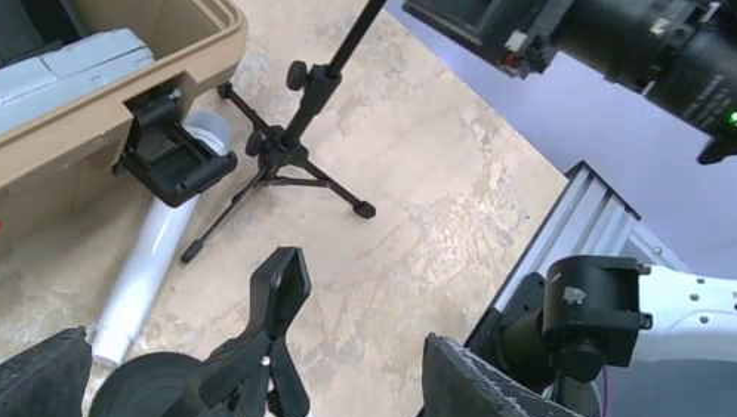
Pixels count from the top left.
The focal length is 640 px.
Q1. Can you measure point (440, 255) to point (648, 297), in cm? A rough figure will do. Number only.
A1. 21

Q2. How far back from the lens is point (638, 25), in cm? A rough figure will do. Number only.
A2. 32

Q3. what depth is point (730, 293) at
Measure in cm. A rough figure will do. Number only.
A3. 49

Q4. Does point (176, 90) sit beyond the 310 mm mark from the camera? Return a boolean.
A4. true

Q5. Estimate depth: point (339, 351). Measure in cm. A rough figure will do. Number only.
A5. 54

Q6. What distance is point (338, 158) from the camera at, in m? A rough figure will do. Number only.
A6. 0.65

